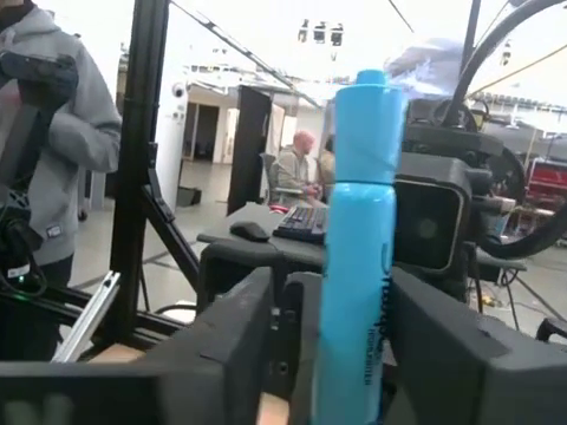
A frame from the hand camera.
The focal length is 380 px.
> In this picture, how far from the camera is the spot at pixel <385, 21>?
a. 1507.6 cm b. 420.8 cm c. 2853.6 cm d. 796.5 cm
b.
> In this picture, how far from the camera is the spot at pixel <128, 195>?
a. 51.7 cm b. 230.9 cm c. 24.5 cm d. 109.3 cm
a.
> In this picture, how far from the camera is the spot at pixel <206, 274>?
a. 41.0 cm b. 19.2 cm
b.
